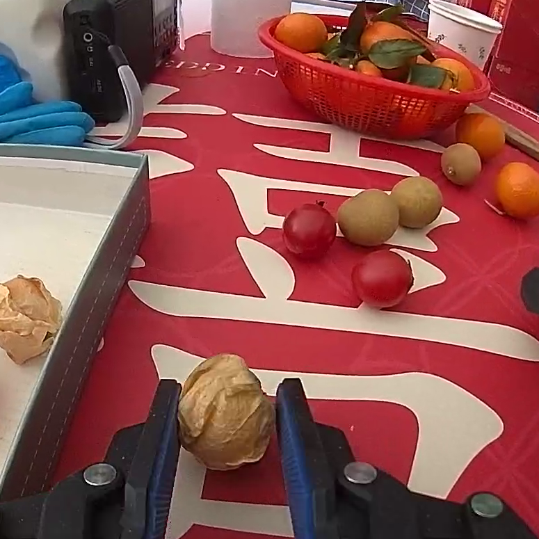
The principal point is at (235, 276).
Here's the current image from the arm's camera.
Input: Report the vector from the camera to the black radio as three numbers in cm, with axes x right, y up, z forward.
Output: (-6.7, 15.1, 22.7)
